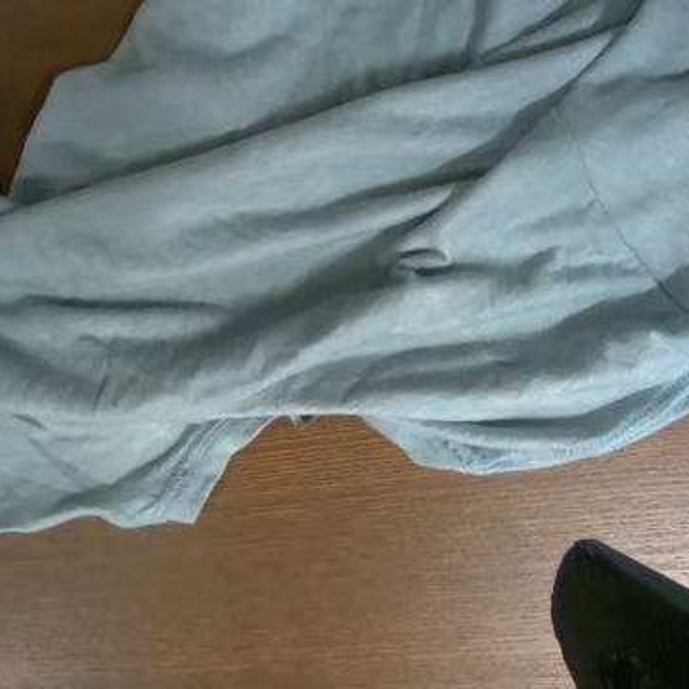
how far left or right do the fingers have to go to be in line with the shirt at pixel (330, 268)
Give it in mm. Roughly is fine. right 28
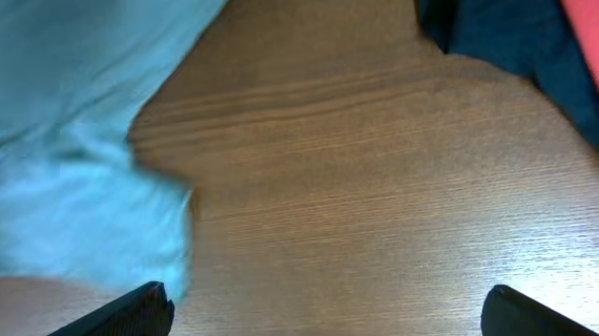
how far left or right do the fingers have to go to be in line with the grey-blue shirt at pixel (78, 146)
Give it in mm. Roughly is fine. left 220
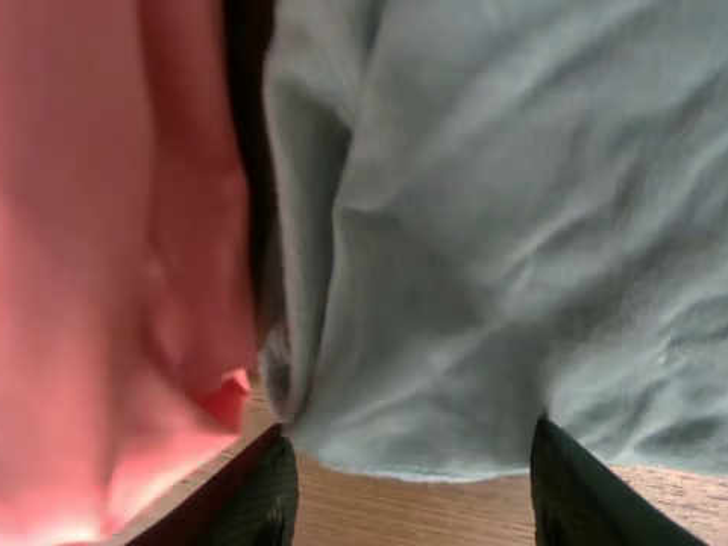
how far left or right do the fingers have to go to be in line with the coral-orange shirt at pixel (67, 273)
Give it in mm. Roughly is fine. left 48
